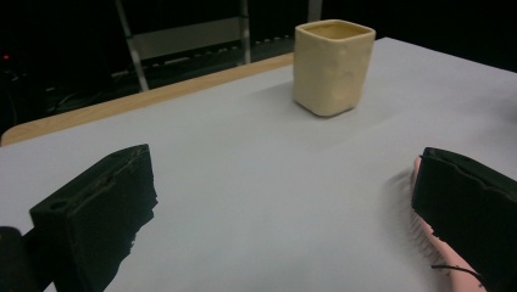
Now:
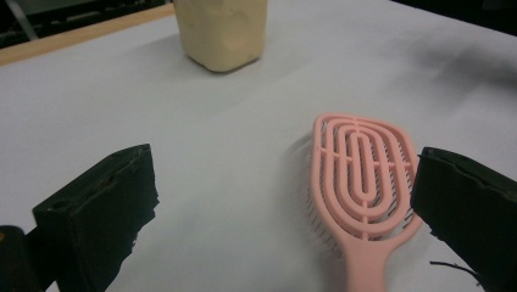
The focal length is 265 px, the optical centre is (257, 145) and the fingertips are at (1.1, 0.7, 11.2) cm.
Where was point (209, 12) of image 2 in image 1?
[325, 71]
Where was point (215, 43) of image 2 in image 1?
[325, 93]
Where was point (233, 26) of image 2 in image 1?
[342, 81]
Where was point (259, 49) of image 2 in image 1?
[356, 100]
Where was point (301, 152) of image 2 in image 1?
[398, 186]
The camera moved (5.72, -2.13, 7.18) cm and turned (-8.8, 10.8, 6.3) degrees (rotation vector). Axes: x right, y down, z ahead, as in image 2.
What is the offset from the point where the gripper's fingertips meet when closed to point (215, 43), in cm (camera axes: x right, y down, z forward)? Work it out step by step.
Match in image 1: (325, 93)
Lens distortion: small
With the camera's turn undone = (325, 93) rotated by (8.8, -10.8, -6.3) degrees = (267, 47)
Shift in x = 267 - 215 = 52 px
Pixels from centre = 267 - 257 = 10 px
Depth = (focal length × move right - pixels from centre × move ahead) / shift = (265 × 5.72 - 10 × 7.18) / 52 = (1515.8 - 71.8) / 52 = 1444 / 52 = 27.8 cm
Right of the camera ≈ -4.4 cm
Down from the camera ≈ -10.9 cm
From the fingertips = (right, down, depth) - fingertips = (-4.4, -10.9, 27.8) - (1.1, 0.7, 11.2) = (-5.5, -11.6, 16.6) cm
Between the fingers? no
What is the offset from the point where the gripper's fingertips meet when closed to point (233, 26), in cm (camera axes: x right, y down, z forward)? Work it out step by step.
Match in image 1: (342, 81)
Lens distortion: small
With the camera's turn undone = (342, 81) rotated by (8.8, -10.8, -6.3) degrees = (283, 33)
Shift in x = 283 - 233 = 50 px
Pixels from centre = 283 - 257 = 26 px
Depth = (focal length × move right - pixels from centre × move ahead) / shift = (265 × 5.72 - 26 × 7.18) / 50 = (1515.8 - 186.68) / 50 = 1329.12 / 50 = 26.6 cm
Right of the camera ≈ -2.4 cm
Down from the camera ≈ -12.1 cm
From the fingertips = (right, down, depth) - fingertips = (-2.4, -12.1, 26.6) - (1.1, 0.7, 11.2) = (-3.5, -12.8, 15.4) cm
Between the fingers? no
